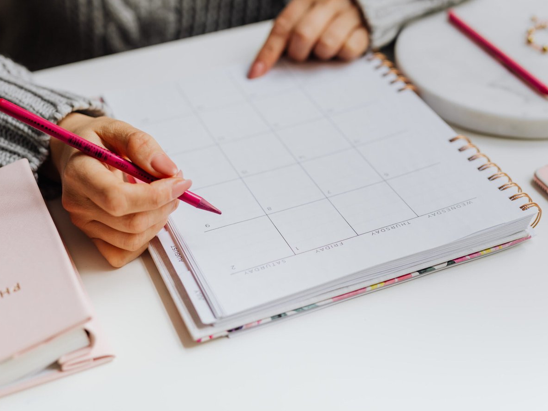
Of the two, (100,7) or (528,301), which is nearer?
(528,301)

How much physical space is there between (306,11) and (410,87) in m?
0.18

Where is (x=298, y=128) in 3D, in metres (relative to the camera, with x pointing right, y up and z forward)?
(0.03, 0.08, 0.60)

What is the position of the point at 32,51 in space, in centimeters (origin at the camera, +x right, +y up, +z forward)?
(-42, 27, 101)

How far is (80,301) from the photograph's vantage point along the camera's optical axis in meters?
0.39

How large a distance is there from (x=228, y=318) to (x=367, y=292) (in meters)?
0.12

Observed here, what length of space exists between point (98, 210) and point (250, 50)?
0.36 metres

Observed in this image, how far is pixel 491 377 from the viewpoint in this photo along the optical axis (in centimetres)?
41

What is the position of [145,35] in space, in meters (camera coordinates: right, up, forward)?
(-0.20, 0.27, 0.92)

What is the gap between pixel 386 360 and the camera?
423 millimetres

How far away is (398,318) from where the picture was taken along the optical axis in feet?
1.47

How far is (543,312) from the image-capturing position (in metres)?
0.45

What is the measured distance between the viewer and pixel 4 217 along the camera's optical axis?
1.53 feet

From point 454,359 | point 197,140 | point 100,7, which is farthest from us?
point 100,7

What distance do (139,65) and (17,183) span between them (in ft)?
0.94

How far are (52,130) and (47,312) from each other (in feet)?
0.51

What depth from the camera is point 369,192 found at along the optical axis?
52 centimetres

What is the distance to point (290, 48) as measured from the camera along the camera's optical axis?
0.70 meters

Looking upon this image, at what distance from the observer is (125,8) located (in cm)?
85

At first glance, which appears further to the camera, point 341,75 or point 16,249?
point 341,75

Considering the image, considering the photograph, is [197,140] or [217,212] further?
[197,140]

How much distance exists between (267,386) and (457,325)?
15 cm

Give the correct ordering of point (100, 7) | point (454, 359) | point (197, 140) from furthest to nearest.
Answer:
point (100, 7) → point (197, 140) → point (454, 359)
